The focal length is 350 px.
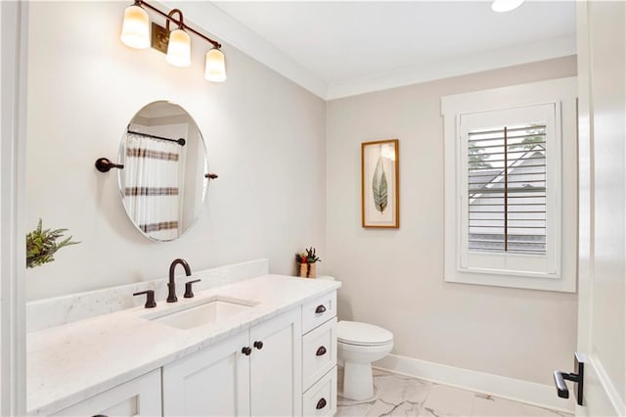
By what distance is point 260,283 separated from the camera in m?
2.13

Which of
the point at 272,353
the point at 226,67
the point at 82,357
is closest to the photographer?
the point at 82,357

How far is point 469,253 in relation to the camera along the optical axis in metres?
2.69

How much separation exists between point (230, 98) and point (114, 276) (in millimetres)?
1240

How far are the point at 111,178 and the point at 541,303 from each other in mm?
2784

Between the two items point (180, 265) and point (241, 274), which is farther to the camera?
point (241, 274)

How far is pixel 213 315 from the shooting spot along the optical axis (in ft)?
5.88

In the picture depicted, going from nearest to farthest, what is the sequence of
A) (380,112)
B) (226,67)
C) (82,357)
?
(82,357)
(226,67)
(380,112)

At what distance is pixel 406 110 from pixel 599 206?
7.92 feet

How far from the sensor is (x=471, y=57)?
105 inches

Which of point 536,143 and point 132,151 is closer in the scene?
point 132,151

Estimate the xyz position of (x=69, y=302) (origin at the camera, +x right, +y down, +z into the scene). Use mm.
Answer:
(-941, 366, 1352)

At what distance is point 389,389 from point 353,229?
1.31 metres

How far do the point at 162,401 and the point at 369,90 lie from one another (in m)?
2.77

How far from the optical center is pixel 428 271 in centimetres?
284

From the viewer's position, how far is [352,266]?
318cm

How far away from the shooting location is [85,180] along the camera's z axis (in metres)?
1.44

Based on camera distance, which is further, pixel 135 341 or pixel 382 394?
pixel 382 394

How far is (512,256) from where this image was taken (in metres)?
2.54

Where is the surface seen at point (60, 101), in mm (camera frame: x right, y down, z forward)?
(-983, -416, 1356)

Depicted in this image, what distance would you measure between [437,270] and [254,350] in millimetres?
1841

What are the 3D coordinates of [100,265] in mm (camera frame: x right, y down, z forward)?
(-910, 245, 1492)

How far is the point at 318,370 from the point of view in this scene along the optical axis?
6.43ft
